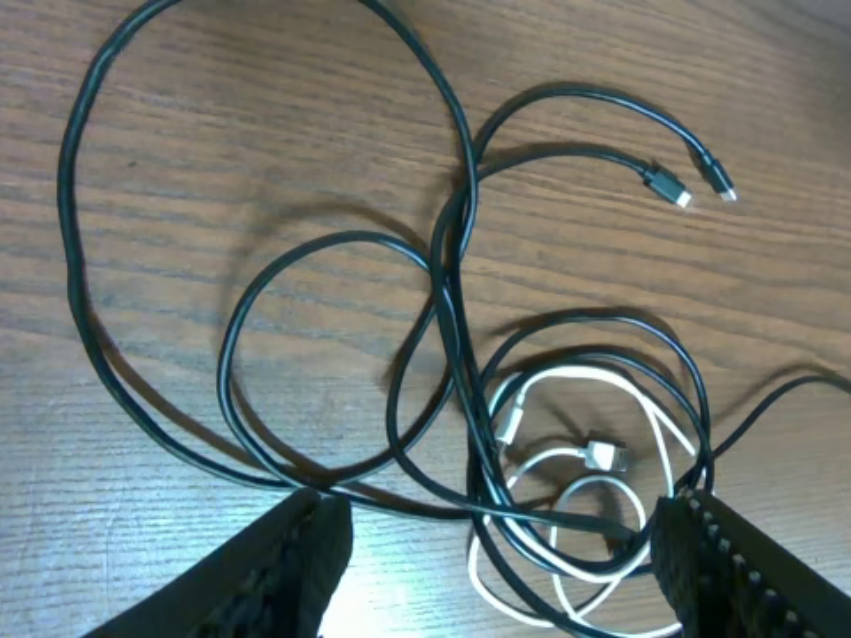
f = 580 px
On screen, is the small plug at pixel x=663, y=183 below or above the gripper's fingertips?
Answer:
above
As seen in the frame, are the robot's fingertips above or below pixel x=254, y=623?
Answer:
above
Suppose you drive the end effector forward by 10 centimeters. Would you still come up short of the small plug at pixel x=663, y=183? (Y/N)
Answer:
Y
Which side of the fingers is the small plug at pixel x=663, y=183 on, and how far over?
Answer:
8.3 centimeters to the right
